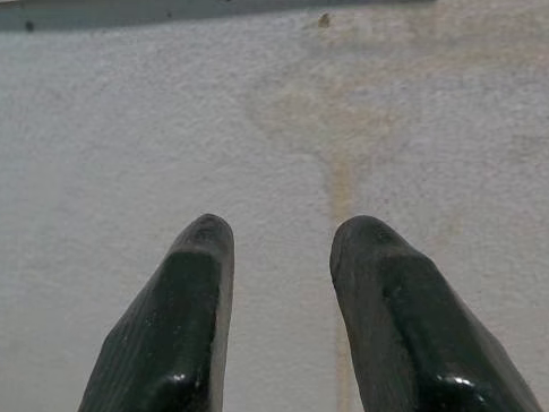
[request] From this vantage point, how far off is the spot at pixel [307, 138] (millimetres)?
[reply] About 153 millimetres from the camera.
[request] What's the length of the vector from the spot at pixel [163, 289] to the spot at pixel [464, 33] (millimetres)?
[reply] The distance is about 109 millimetres.
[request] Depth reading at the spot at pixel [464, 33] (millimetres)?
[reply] It's 129 millimetres away.
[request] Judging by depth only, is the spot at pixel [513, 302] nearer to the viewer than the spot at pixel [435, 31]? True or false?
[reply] False.
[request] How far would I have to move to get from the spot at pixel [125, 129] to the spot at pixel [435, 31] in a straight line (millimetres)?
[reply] Roughly 107 millimetres in a straight line.
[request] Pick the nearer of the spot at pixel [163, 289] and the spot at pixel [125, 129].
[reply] Going with the spot at pixel [163, 289].
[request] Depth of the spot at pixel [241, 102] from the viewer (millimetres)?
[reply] Roughly 152 millimetres from the viewpoint.
